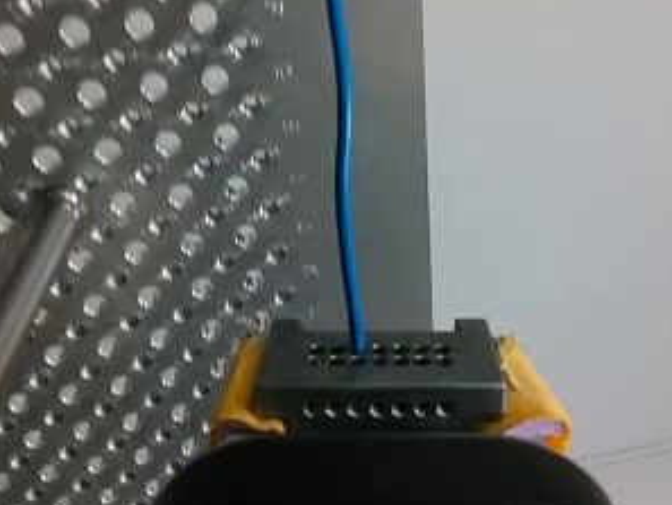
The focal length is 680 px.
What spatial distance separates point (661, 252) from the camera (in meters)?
1.124

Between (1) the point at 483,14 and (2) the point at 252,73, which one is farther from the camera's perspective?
(1) the point at 483,14

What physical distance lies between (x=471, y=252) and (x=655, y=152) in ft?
1.046

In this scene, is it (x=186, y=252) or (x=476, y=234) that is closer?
(x=186, y=252)

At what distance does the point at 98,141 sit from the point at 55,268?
0.160ft

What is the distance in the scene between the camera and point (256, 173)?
24.8 centimetres

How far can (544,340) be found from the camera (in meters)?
1.174

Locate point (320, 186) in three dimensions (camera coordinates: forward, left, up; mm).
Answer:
(254, 6, 24)

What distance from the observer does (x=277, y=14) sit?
0.736ft

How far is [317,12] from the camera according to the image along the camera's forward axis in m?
0.225

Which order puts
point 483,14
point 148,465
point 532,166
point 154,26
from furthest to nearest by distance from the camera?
point 532,166 → point 483,14 → point 148,465 → point 154,26

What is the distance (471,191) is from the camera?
1.026m

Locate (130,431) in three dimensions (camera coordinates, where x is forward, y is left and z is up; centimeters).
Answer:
(29.4, 8.8, -7.6)

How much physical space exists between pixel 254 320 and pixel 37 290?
9.8cm

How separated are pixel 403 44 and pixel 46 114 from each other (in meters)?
0.121

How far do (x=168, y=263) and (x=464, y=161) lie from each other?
2.609ft

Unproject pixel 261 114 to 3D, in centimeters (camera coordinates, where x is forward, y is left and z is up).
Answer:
(23.9, 2.6, 4.8)

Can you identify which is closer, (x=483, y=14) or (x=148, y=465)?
(x=148, y=465)

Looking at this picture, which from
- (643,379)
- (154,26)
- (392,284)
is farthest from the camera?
(643,379)

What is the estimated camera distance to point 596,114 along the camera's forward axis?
995 millimetres

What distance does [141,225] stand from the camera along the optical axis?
0.252 metres

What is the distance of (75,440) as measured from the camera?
0.293 metres

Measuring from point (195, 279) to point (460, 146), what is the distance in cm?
77.9
